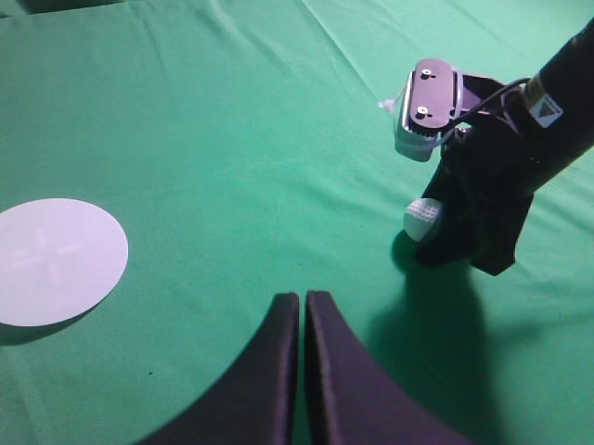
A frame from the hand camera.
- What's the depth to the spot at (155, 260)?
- 0.378 m
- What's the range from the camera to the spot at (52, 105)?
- 0.495 m
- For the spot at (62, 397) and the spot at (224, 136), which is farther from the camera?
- the spot at (224, 136)
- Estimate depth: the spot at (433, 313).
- 0.361 m
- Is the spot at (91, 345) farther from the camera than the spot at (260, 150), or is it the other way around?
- the spot at (260, 150)
